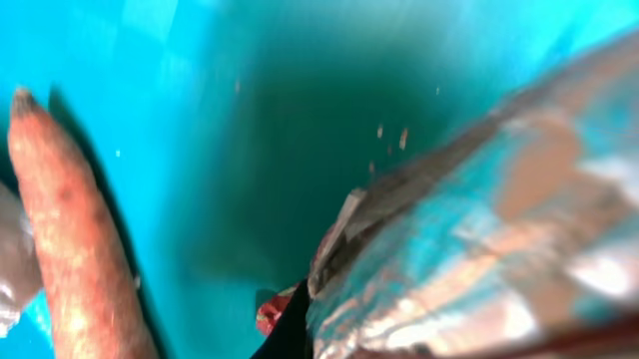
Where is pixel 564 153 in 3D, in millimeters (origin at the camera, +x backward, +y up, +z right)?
(-64, 5, 48)

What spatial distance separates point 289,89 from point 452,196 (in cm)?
4.7

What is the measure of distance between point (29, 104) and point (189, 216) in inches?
1.91

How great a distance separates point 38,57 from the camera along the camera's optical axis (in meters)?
0.087

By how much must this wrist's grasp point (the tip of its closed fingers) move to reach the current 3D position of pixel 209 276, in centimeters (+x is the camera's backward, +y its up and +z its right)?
(-0.9, 0.3, -3.5)

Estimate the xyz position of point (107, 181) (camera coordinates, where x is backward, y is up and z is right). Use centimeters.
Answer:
(-9.7, 0.0, -6.4)

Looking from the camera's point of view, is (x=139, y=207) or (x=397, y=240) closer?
(x=397, y=240)

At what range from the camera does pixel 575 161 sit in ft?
0.206

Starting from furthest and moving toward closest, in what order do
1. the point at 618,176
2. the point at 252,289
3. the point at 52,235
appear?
the point at 252,289 > the point at 52,235 > the point at 618,176

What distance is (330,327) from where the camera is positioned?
66mm

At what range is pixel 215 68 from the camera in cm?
8.3

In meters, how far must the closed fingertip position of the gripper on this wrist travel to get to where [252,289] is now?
0.023

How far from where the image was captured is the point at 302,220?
0.094m

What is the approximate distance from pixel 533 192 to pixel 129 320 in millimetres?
112

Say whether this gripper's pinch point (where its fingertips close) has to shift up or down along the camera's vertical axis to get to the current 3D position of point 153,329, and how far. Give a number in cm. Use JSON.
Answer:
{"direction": "down", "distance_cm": 1.9}

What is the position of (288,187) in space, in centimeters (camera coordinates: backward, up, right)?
(-9.1, -0.2, -0.9)

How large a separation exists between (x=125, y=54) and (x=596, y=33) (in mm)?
113

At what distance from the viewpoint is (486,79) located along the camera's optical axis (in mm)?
77

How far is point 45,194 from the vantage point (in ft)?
0.265

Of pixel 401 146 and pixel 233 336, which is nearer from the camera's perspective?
pixel 401 146

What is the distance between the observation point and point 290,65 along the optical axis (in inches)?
3.20

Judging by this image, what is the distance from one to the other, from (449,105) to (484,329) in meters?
0.052

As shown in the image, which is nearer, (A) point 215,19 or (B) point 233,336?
(A) point 215,19

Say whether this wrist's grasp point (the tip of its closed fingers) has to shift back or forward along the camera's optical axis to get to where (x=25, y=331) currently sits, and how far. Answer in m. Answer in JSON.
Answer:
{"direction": "forward", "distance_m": 0.020}

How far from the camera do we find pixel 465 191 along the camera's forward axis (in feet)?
0.228

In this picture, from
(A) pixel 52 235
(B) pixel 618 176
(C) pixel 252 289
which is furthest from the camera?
(C) pixel 252 289

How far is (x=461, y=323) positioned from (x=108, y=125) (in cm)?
10.4
